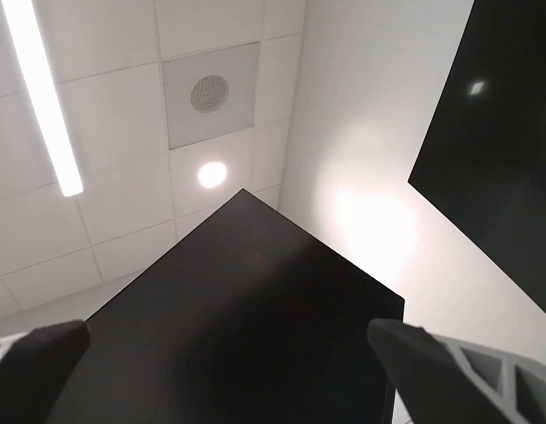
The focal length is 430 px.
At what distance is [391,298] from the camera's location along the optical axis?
2.494ft

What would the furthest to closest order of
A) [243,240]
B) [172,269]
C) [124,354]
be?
[243,240], [172,269], [124,354]

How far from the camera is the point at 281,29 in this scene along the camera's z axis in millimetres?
2394

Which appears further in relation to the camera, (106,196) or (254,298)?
(106,196)

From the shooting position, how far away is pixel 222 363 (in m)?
0.461

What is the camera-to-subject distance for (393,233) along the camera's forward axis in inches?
92.23

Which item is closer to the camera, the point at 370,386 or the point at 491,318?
the point at 370,386

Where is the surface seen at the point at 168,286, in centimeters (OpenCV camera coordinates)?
(-12.3, 9.0, 50.6)

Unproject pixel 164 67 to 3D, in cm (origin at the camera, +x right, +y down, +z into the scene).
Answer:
(-55.0, -75.3, 218.2)

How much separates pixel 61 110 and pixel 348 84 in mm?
1486

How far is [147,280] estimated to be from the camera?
498 millimetres

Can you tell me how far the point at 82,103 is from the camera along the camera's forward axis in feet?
6.817

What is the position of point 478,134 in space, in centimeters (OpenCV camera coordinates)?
(72.6, -27.2, 152.7)

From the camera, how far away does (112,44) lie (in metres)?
1.955

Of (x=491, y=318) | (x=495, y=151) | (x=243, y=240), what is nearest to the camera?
(x=243, y=240)

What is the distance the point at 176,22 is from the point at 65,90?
0.645m

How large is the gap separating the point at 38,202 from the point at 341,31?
1.909 m

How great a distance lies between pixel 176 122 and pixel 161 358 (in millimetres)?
2189

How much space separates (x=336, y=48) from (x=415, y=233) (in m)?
1.042

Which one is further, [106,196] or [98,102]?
[106,196]

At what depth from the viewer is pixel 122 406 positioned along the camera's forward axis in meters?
0.365

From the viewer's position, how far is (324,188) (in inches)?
109.62

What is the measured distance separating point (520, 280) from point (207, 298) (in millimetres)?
1436
